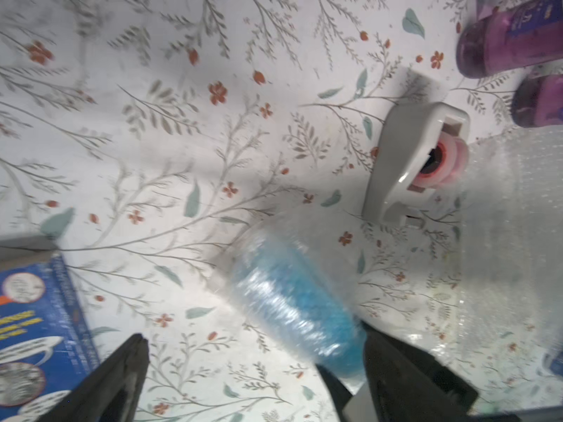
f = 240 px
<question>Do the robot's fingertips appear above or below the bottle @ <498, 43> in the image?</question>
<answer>below</answer>
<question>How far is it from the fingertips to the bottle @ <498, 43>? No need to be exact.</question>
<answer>0.33 m</answer>
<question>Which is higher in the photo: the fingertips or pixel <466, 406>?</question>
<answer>the fingertips</answer>
